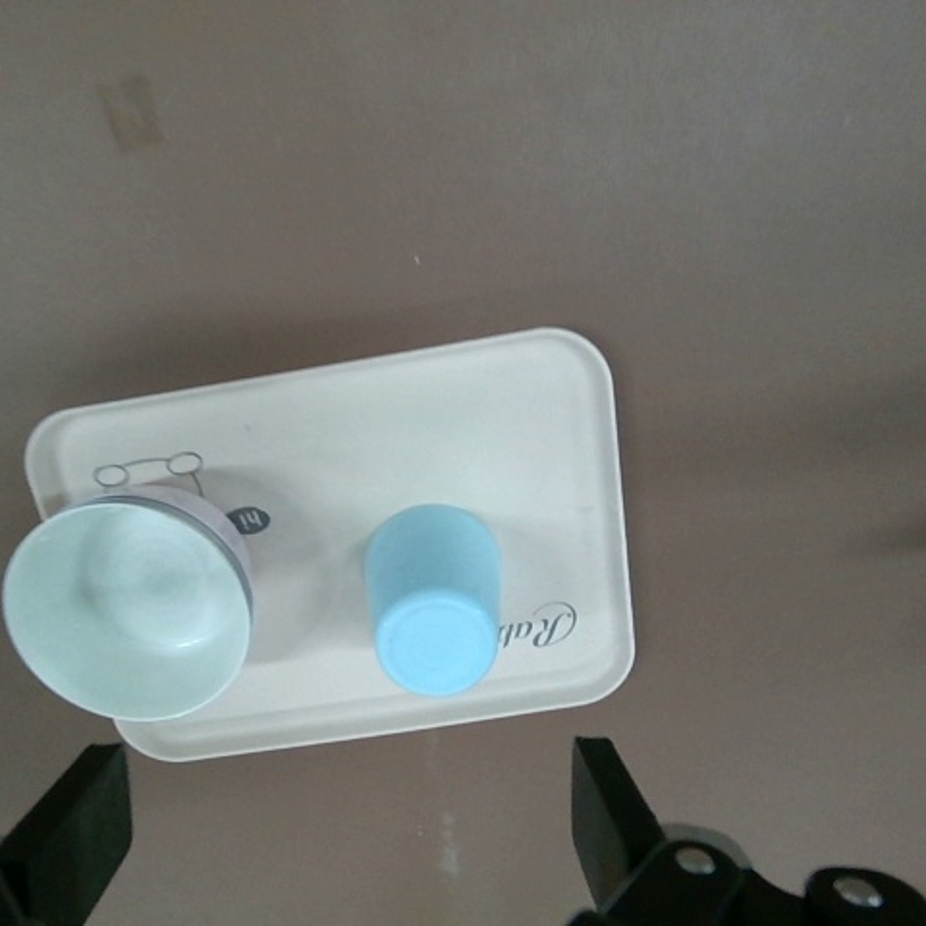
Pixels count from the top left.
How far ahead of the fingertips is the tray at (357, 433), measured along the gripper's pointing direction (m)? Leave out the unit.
0.233
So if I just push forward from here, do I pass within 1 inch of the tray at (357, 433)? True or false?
false
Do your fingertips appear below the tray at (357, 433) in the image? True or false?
true
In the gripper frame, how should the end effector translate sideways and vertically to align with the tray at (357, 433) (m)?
left 0.013, up 0.062
